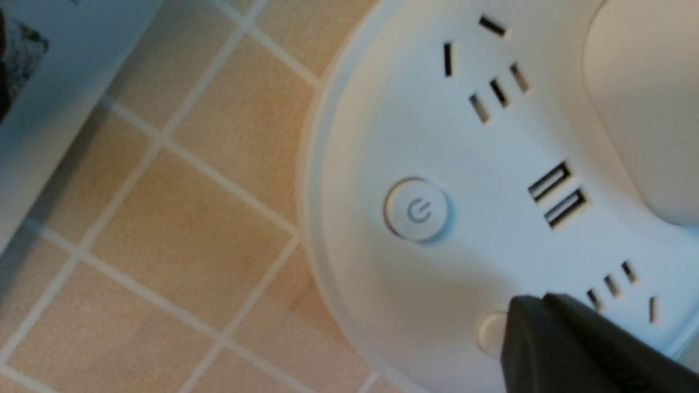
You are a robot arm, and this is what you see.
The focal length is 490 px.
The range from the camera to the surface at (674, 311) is 0.145 m.
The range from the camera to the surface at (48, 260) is 0.136 m.
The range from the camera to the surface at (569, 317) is 0.099 m.
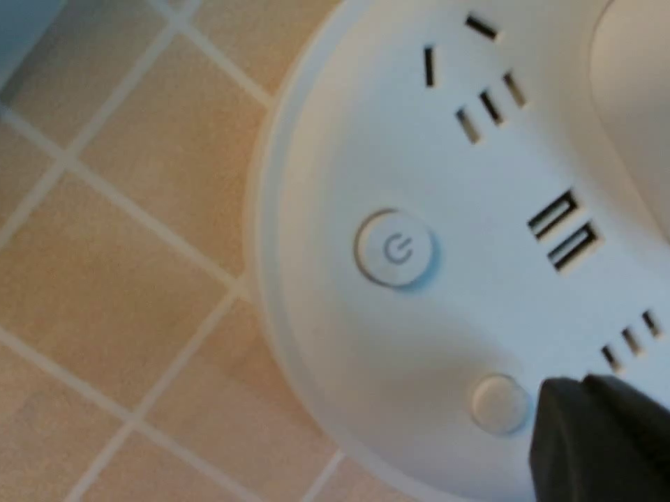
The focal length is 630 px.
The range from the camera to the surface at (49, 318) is 0.142 m.
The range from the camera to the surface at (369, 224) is 0.124 m.
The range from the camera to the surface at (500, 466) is 0.137 m.
